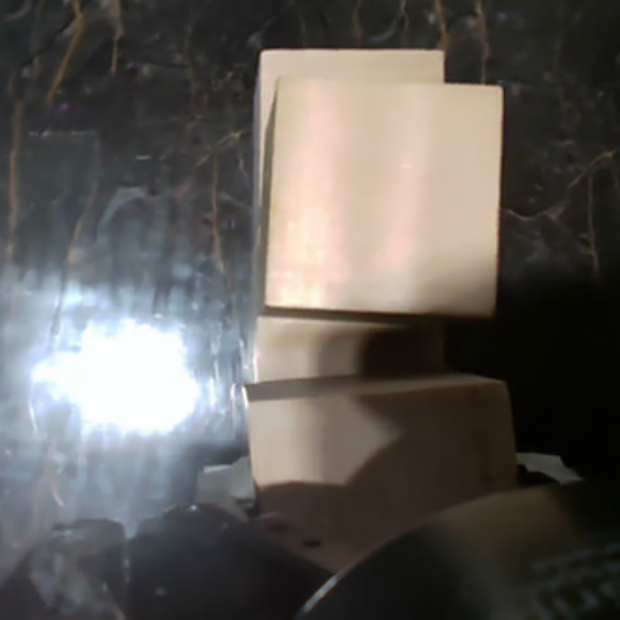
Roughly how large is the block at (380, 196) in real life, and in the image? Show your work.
True size ~ 5.8 cm
Opposite edges: (268, 192), (496, 202)
Apparent size = sqrt((496 - 268)**2 + (202 - 192)**2) = 228 px
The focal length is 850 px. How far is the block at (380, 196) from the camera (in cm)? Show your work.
Depth = focal length * true size / apparent size = 850 * 5.8 / 228 = 21.6 cm
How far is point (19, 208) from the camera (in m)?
0.333
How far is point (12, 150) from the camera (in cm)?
33.5
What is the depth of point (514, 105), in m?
0.338
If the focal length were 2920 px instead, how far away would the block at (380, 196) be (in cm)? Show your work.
Depth = focal length * true size / apparent size = 2920 * 5.8 / 228 = 74.3 cm
